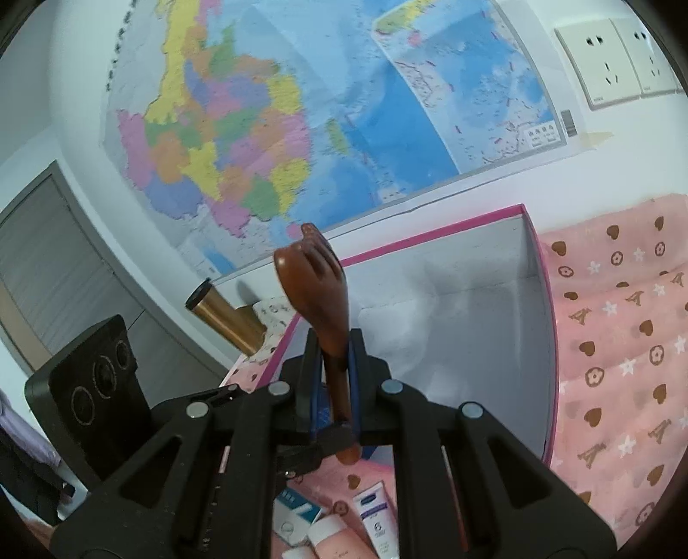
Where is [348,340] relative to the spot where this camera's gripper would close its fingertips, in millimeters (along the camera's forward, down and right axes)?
(-19, -7, 5)

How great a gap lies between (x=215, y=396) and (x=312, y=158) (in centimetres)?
28.9

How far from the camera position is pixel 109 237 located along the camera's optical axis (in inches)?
42.63

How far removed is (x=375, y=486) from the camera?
0.20m

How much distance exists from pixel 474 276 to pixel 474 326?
63 millimetres

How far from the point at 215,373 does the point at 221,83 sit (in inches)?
61.01

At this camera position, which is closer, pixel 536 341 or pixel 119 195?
pixel 536 341

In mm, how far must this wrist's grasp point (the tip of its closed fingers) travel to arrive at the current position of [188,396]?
124

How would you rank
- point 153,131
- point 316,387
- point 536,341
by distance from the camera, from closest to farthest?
point 316,387 < point 536,341 < point 153,131

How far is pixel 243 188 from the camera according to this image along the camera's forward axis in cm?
41.2

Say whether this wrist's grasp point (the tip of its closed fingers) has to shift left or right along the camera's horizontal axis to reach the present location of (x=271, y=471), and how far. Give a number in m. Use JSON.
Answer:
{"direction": "left", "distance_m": 0.017}

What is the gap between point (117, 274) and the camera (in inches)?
43.80

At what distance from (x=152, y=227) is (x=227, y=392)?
808 mm

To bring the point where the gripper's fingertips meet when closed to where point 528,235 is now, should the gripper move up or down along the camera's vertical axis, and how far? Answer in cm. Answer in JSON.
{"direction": "up", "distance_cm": 7.4}

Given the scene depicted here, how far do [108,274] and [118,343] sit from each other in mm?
1478

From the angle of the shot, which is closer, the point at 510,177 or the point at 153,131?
the point at 510,177

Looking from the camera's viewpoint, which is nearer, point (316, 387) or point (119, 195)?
point (316, 387)

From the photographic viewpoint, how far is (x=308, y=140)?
0.990 ft

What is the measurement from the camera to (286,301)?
55.3 centimetres

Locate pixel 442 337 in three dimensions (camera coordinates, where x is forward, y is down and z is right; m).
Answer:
(0.297, 0.082, 0.133)

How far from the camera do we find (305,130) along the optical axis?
294 millimetres

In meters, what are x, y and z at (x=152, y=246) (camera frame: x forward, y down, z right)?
(0.842, -0.091, -0.696)

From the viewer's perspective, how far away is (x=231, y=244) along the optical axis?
21.67 inches

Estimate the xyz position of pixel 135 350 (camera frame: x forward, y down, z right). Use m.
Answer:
(1.116, 0.444, -1.101)

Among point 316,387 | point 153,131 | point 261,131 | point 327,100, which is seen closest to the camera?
point 316,387

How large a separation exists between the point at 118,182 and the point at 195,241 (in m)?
0.43

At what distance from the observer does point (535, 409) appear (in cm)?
15.9
